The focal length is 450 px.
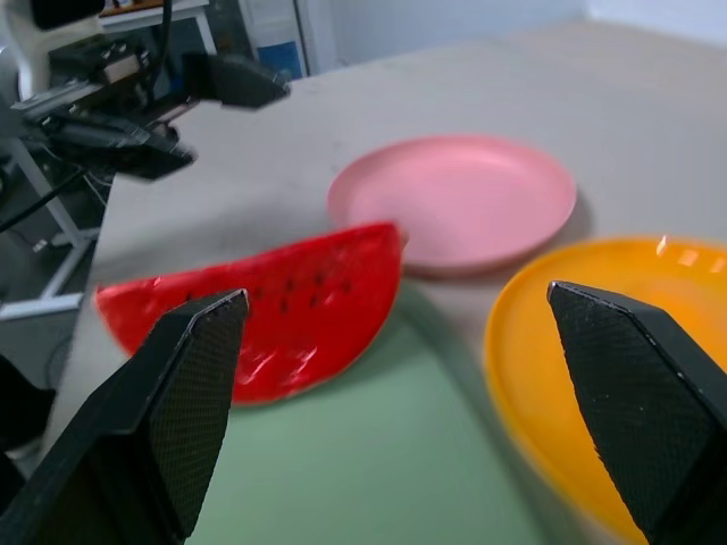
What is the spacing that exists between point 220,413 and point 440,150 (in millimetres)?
402

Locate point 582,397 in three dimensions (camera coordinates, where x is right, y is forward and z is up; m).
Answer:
(0.045, 0.089, -0.025)

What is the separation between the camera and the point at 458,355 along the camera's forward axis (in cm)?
25.0

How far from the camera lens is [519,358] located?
23.7 centimetres

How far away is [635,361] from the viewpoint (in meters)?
0.072

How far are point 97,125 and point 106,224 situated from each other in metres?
0.286

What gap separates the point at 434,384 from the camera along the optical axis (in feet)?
0.783

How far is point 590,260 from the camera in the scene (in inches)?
11.25

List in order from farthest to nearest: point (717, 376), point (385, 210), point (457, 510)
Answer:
1. point (385, 210)
2. point (457, 510)
3. point (717, 376)

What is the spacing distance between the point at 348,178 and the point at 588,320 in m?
0.341

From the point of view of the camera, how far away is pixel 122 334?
22.2cm

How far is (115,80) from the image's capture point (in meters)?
0.232

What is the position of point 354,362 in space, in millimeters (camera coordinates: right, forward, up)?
(-1, 258, -53)

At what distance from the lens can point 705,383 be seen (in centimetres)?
6.1

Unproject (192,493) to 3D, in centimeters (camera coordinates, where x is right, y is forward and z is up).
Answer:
(-2.6, 7.0, -3.5)

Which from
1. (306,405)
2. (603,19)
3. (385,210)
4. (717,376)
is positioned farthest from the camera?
(603,19)

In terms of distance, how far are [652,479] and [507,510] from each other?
13.6 centimetres

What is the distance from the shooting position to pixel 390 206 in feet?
1.260

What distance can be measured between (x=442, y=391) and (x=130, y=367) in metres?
0.192

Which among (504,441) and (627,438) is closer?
(627,438)

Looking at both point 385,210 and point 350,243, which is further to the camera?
point 385,210

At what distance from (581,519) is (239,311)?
0.169 meters

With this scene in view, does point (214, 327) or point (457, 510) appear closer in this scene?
point (214, 327)
